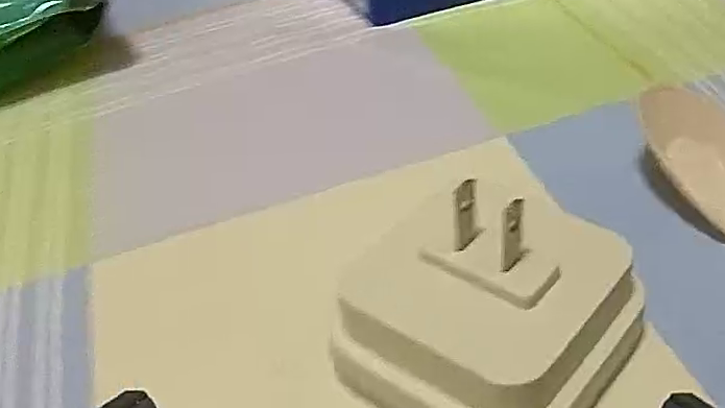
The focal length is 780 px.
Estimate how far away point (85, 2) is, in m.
0.312
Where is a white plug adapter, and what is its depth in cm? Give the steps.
Pixel: (488, 320)
Endpoints: (378, 240), (602, 393)
Size in the image = sqrt((602 - 378)**2 + (393 - 240)**2) = 271 px
Physical size ~ 6.4 cm
Depth = focal length * physical size / size in the image = 780 * 6.4 / 271 = 18.4 cm
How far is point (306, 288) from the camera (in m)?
0.219
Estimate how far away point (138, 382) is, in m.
0.195
